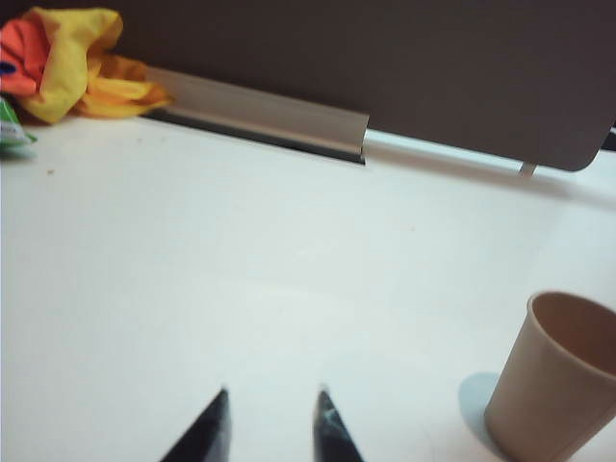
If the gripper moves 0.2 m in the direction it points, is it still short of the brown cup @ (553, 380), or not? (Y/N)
N.
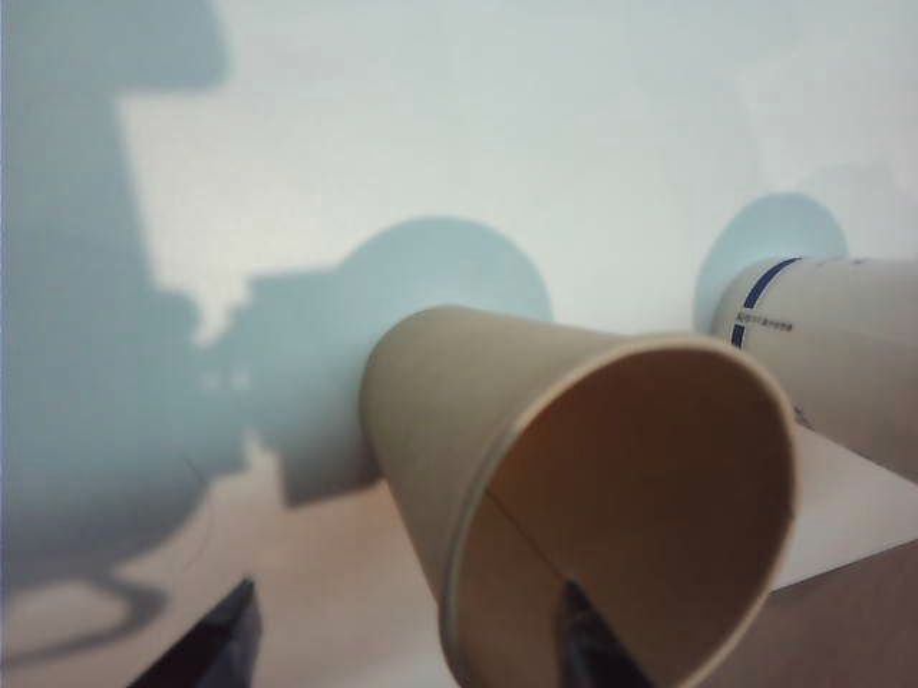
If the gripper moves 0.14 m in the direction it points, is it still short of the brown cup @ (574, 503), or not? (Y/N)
N.
